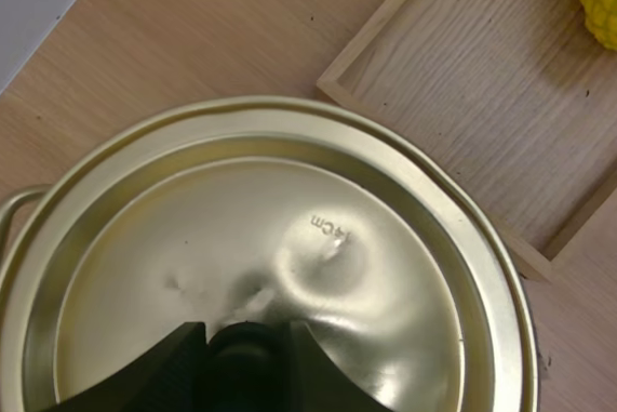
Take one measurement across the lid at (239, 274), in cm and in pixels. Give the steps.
Physical size: about 16.0 cm
Edges: (13, 246), (528, 311)
Apparent size = sqrt((528 - 13)^2 + (311 - 246)^2) = 519 px
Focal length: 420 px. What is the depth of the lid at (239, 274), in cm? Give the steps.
Depth = focal length * physical size / apparent size = 420 * 16.0 / 519 = 12.9 cm
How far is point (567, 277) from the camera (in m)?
0.237
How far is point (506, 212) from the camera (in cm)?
23.0
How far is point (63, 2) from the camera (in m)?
0.244
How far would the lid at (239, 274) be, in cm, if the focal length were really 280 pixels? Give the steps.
Depth = focal length * physical size / apparent size = 280 * 16.0 / 519 = 8.6 cm
